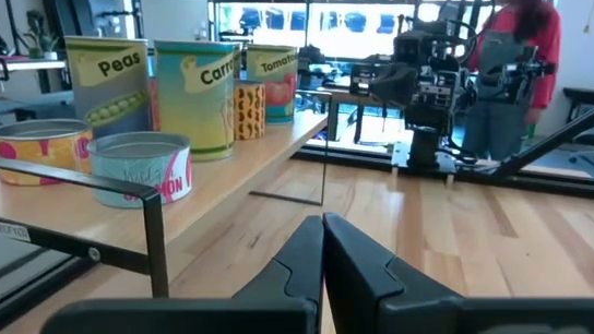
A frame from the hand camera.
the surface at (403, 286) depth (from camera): 6 cm
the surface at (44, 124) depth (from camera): 26 cm
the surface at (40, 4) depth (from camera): 359 cm
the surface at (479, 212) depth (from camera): 59 cm
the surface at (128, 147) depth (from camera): 24 cm
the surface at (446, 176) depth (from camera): 71 cm
